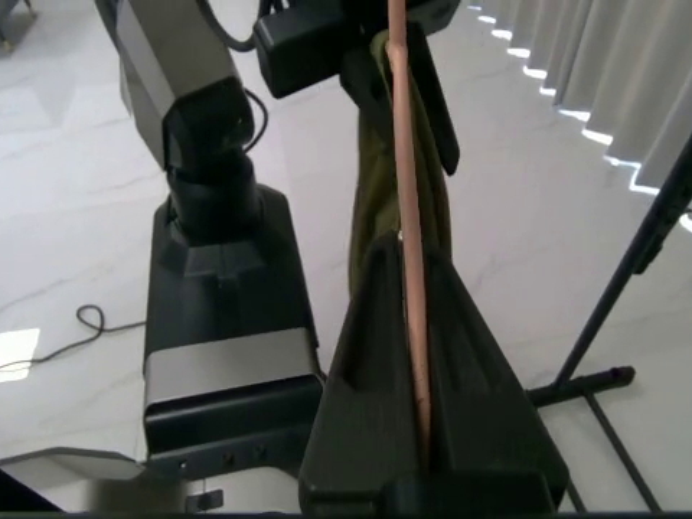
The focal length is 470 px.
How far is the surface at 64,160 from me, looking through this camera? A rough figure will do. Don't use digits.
One hundred eighty-three centimetres.
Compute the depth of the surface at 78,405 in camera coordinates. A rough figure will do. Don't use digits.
One hundred fifteen centimetres.
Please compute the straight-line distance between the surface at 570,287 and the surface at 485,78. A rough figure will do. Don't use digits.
One hundred twenty-one centimetres.
